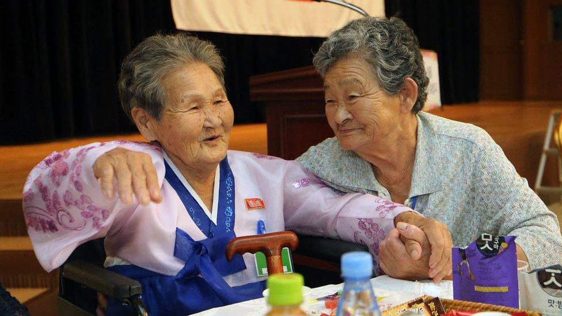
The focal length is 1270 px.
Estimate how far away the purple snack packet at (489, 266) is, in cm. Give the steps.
Opposite edges: (485, 233), (485, 303)
Real size ≈ 8.4 cm
Apparent size = 303 - 233 = 70 px
Distance = focal length × real size / apparent size = 1270 × 8.4 / 70 = 152.4 cm
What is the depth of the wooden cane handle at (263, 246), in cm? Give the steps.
Opposite edges: (226, 253), (298, 244)
Real size ≈ 9.6 cm
Apparent size = √((298 - 226)² + (253 - 244)²) = 73 px
Distance = focal length × real size / apparent size = 1270 × 9.6 / 73 = 167.0 cm
